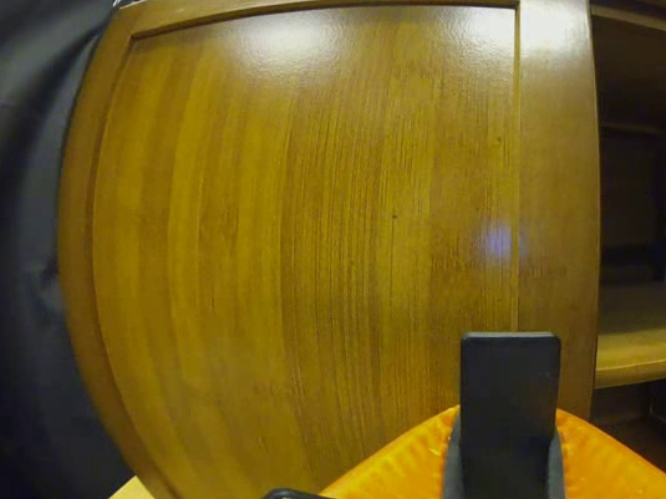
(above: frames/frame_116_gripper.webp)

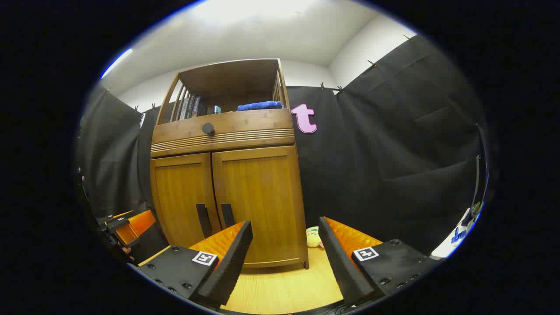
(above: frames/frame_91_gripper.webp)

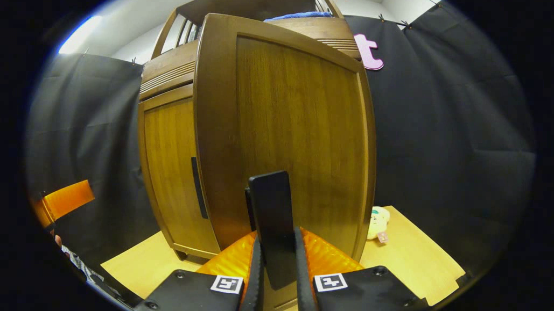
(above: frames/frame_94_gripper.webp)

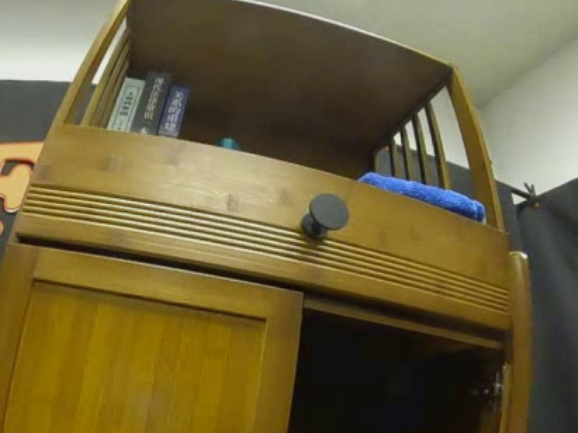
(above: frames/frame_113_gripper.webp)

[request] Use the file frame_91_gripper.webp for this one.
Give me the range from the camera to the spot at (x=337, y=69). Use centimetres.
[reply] The depth is 134.4 cm.
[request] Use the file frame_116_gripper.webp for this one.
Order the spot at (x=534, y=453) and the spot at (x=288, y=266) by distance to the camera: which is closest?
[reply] The closer one is the spot at (x=534, y=453).
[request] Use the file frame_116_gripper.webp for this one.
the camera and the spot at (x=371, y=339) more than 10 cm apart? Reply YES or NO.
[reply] YES
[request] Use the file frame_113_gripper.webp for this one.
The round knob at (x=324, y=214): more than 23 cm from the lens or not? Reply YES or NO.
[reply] YES
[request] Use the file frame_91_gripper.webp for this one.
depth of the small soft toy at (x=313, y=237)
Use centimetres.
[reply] Approximately 68.6 cm.
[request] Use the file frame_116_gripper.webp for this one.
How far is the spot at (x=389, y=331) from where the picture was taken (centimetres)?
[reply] The depth is 14.1 cm.
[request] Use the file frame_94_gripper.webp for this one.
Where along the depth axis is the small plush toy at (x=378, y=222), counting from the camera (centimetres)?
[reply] Close to 55.2 cm.
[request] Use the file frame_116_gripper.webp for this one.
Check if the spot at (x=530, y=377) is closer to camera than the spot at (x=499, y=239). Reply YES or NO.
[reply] YES
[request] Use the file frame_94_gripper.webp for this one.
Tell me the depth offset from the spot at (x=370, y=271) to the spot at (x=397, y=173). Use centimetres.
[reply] Depth difference is 71.1 cm.
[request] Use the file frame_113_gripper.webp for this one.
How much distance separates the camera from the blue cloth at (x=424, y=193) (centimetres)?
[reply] The camera is 53.5 cm from the blue cloth at (x=424, y=193).
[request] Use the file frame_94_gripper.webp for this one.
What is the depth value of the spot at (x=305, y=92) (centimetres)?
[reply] I'd estimate 17.6 cm.
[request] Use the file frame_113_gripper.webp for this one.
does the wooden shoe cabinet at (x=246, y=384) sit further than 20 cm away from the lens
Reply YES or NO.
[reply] YES
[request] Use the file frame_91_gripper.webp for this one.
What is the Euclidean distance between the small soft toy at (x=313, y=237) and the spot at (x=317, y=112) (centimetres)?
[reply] roughly 108.6 cm
